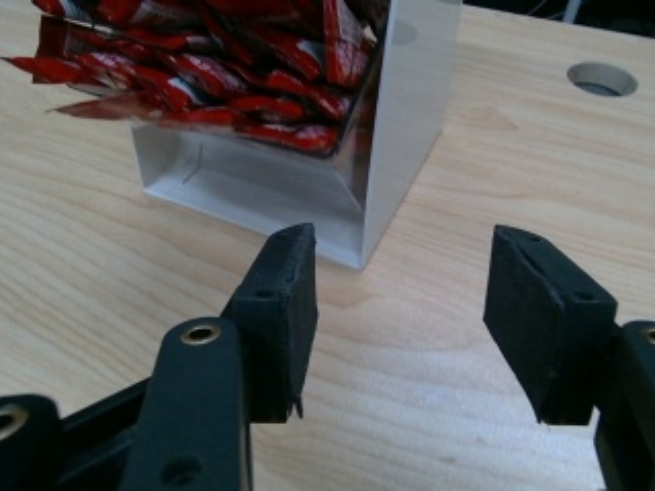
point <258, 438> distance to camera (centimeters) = 17
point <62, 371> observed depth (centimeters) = 19
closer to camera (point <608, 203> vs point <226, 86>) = point <226, 86>
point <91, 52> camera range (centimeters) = 17
